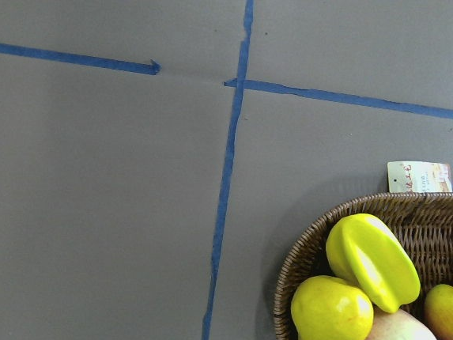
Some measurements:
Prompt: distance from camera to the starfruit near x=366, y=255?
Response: Along the camera's viewing axis, the starfruit near x=366, y=255 is 331 mm out.

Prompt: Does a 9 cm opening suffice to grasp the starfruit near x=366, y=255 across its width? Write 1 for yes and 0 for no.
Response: 1

